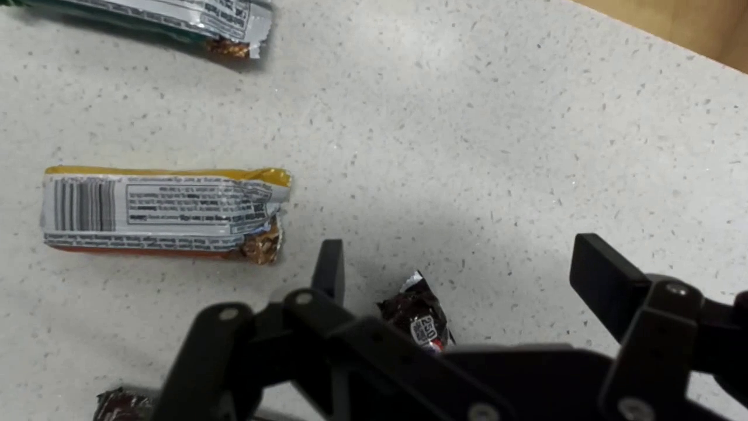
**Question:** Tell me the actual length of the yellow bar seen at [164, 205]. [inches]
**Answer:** About 4.3 in.

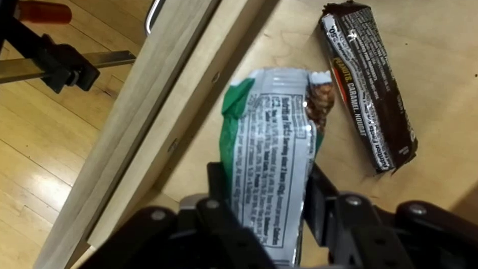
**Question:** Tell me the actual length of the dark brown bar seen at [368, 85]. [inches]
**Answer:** About 4.7 in.

